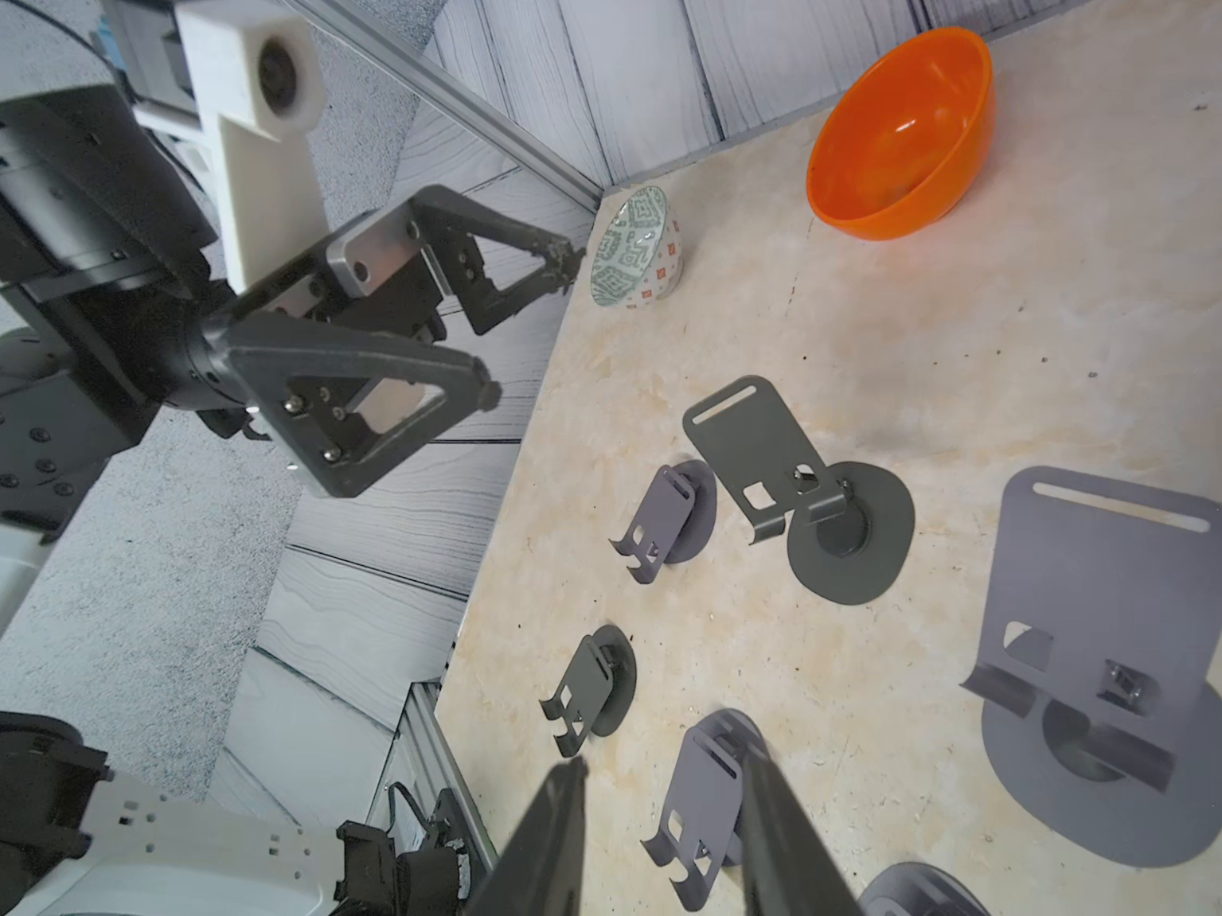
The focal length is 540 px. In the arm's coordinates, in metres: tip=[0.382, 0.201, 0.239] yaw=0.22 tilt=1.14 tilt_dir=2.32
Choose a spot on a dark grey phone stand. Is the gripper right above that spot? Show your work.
Dark grey phone stand: pixel (1118, 559)
Going straight down, the gripper lands at: (1049, 758)
Error right in the picture ~ 0.056 m
Error up in the picture ~ 0.052 m
Picture right, in the arm's axes = (cos(yaw), sin(yaw)) = (cos(0.22), sin(0.22)) = (0.976, 0.218)
Picture up, in the arm's axes = (-sin(yaw), cos(yaw)) = (-0.218, 0.976)
Move = error right * picture right + error up * picture up = 0.056 * (0.976, 0.218) + 0.052 * (-0.218, 0.976) = (0.043, 0.063) m
New position = tip + move = (0.382, 0.201) + (0.043, 0.063) = (0.425, 0.264) m
Length of the move = sqrt(0.043**2 + 0.063**2) = 0.076 m
Lined up (within 0.02 m)? 0.076 >= 0.02, so no
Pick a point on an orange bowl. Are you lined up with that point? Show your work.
Orange bowl: pixel (901, 148)
Going straight down, the gripper lands at: (1049, 758)
Error right in the picture ~ 0.011 m (measured parallel to the ground, though from here the point appears left of the landing spot)
Error up in the picture ~ 0.330 m
Picture right, in the arm's axes = (cos(yaw), sin(yaw)) = (cos(0.22), sin(0.22)) = (0.976, 0.218)
Picture up, in the arm's axes = (-sin(yaw), cos(yaw)) = (-0.218, 0.976)
Move = error right * picture right + error up * picture up = 0.011 * (0.976, 0.218) + 0.330 * (-0.218, 0.976) = (-0.061, 0.324) m
New position = tip + move = (0.382, 0.201) + (-0.061, 0.324) = (0.321, 0.525) m
Length of the move = sqrt((-0.061)**2 + 0.324**2) = 0.330 m
Lined up (within 0.02 m)? 0.330 >= 0.02, so no
